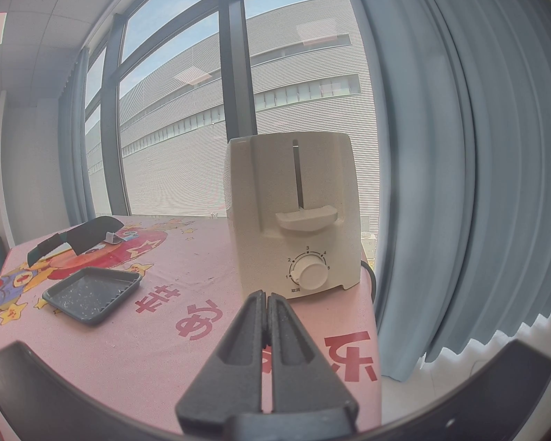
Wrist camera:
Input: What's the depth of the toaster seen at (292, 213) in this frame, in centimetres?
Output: 14.9 centimetres
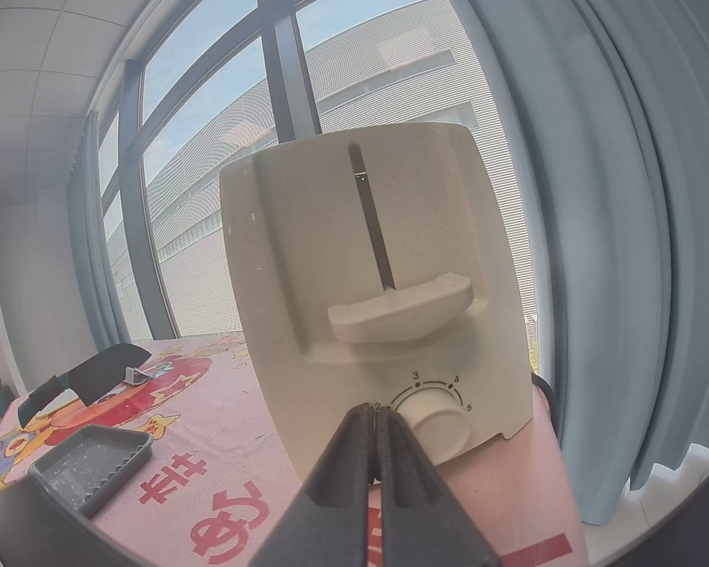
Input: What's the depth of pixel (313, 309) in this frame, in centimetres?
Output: 9.1 centimetres
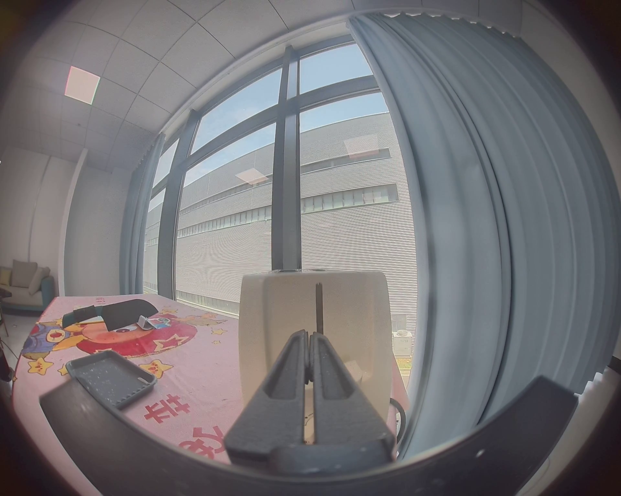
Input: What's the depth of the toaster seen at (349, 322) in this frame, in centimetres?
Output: 11.5 centimetres
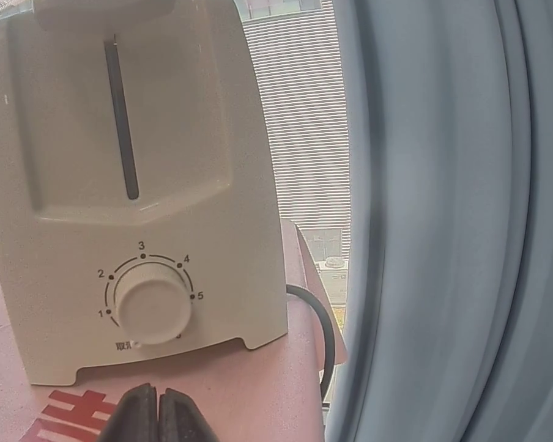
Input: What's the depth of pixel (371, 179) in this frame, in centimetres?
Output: 54.0 centimetres
